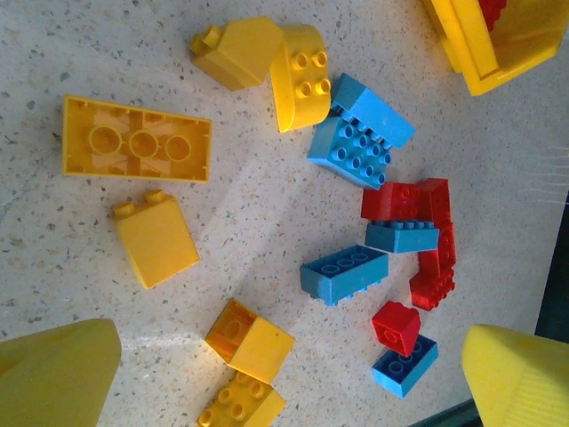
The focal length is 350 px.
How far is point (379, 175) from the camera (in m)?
0.258
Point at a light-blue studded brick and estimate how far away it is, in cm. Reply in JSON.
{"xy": [360, 107], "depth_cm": 22.5}
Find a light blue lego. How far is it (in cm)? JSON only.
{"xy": [332, 277], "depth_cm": 23.3}
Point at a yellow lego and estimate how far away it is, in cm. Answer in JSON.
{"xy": [111, 140], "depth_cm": 15.1}
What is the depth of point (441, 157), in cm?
35.2
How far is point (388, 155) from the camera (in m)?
0.263
